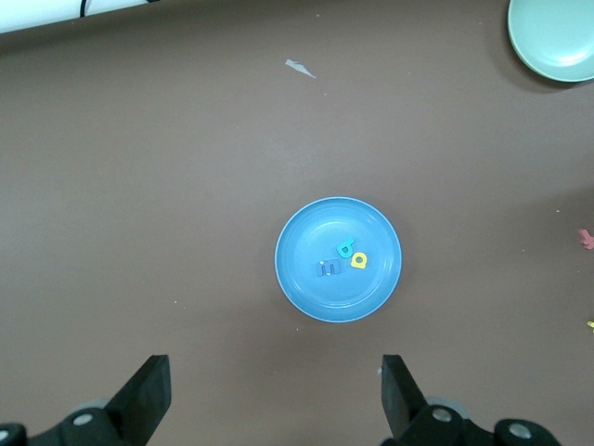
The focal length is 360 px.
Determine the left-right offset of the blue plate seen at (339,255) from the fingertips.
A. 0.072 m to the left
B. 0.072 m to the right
B.
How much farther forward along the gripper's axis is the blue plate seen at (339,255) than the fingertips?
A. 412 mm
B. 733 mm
A.
